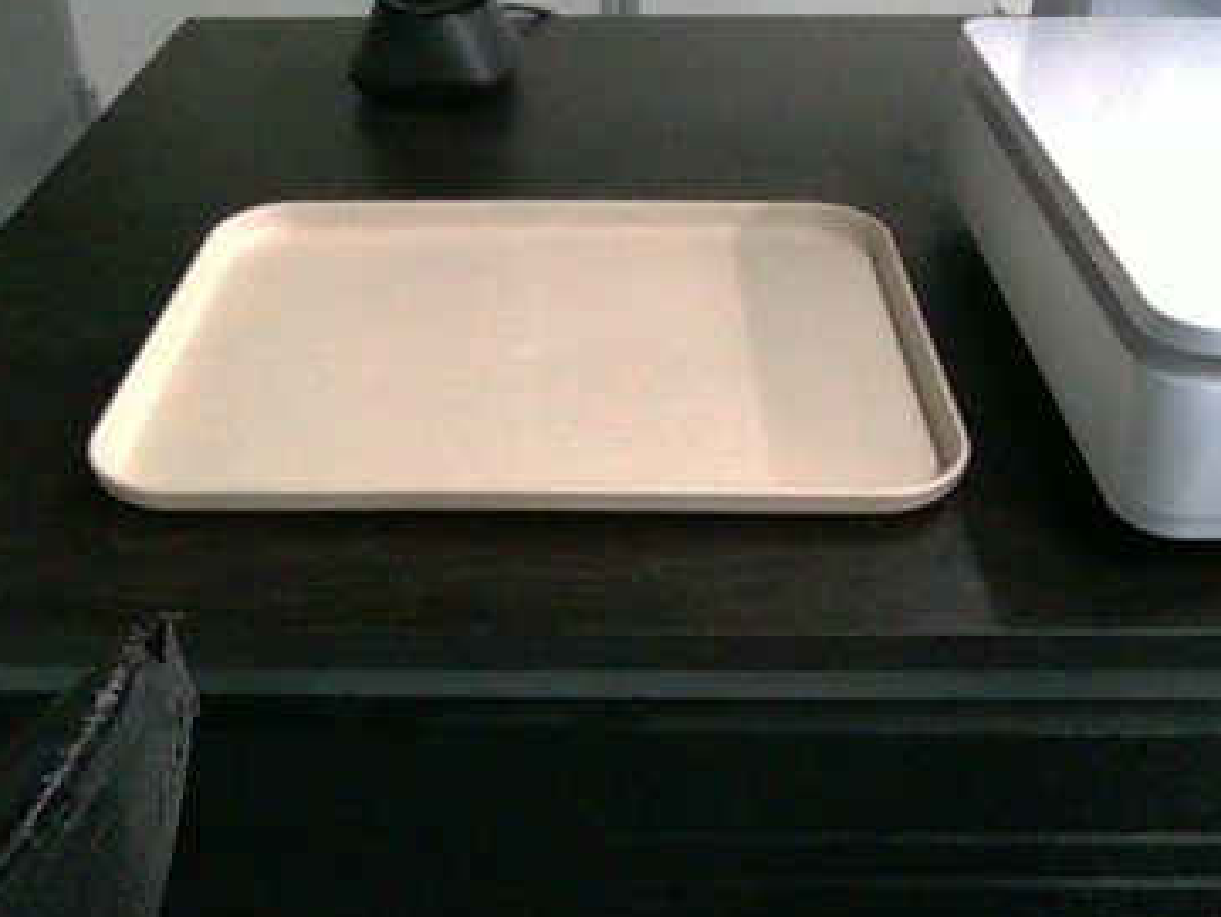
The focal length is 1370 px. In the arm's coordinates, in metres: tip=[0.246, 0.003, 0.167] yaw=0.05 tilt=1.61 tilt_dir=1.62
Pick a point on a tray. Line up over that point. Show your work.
Tray: pixel (532, 353)
Where the gripper would land: below the image
Gap right in the image ~ -0.036 m
Gap up in the image ~ 0.390 m
Image right, in the arm's axes = (cos(yaw), sin(yaw)) = (cos(0.05), sin(0.05)) = (0.999, 0.050)
Image up, in the arm's axes = (-sin(yaw), cos(yaw)) = (-0.050, 0.999)
Move = gap right * image right + gap up * image up = -0.036 * (0.999, 0.050) + 0.390 * (-0.050, 0.999) = (-0.055, 0.388) m
New position = tip + move = (0.246, 0.003) + (-0.055, 0.388) = (0.191, 0.391) m
Distance to move = sqrt((-0.055)**2 + 0.388**2) = 0.392 m
Lined up already (within 0.02 m)? 0.392 >= 0.02, so no
